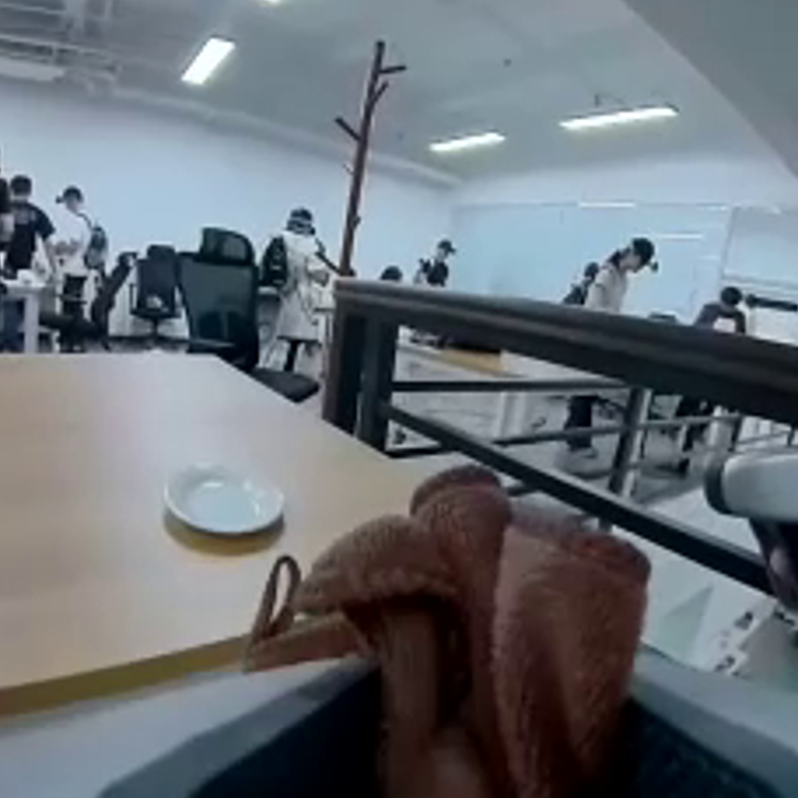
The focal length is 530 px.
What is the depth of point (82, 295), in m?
3.752
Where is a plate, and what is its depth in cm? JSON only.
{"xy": [229, 505], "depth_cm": 52.0}
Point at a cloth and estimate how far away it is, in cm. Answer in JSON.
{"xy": [481, 705], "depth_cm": 9.2}
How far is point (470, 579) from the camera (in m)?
0.100
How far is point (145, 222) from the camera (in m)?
4.563
